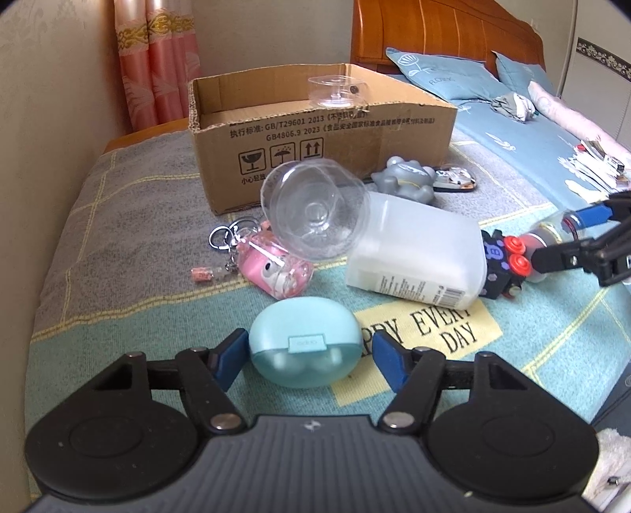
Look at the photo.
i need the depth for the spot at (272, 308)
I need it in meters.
Around 0.143 meters.

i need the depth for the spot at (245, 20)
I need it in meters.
Around 0.895 meters.

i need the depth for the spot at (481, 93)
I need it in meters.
Around 0.967 meters.

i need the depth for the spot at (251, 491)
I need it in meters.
Around 0.040 meters.

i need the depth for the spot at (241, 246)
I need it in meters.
Around 0.178 meters.

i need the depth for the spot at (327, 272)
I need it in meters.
Around 0.194 meters.

